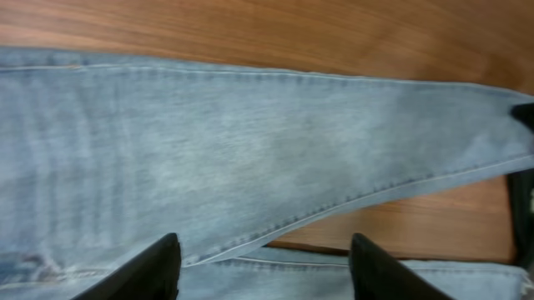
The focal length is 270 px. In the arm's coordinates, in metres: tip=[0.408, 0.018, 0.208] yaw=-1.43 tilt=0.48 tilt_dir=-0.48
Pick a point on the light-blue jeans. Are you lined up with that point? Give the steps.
Light-blue jeans: pixel (218, 153)
Spot straight below the gripper: (210, 166)
Offset right in the image ≈ 0.008 m
Offset up in the image ≈ 0.014 m
Image right, in the arm's axes = (cos(yaw), sin(yaw)) = (cos(-1.43), sin(-1.43)) = (0.140, -0.990)
Image up, in the arm's axes = (-sin(yaw), cos(yaw)) = (0.990, 0.140)
Move = offset right × image right + offset up × image up = 0.008 × (0.140, -0.990) + 0.014 × (0.990, 0.140) = (0.015, -0.006) m
Goal = tip + move = (0.408, 0.018) + (0.015, -0.006) = (0.423, 0.012) m
Distance to move = √(0.015² + (-0.006)²) = 0.016 m
Lined up (within 0.02 m)? 0.016 < 0.02, so yes
